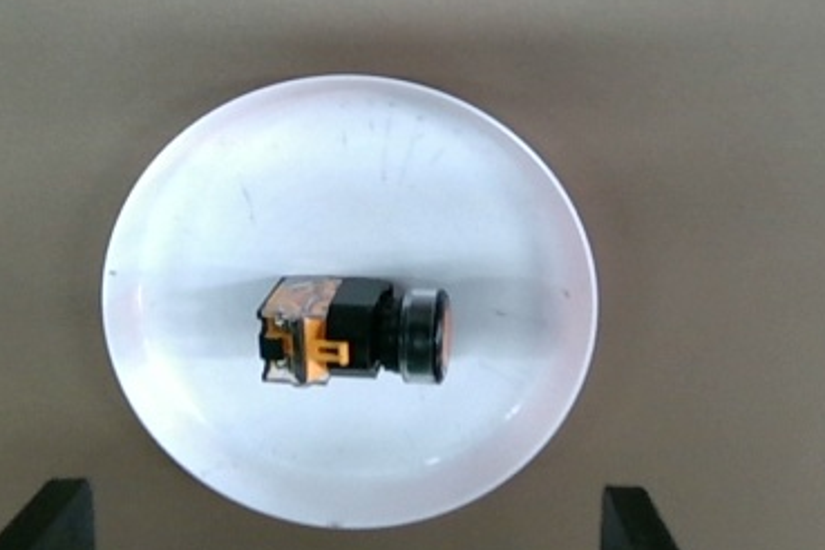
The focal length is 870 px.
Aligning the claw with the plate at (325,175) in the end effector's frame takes 0.8 in to the left and 1.8 in up.
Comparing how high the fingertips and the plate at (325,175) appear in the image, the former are lower.
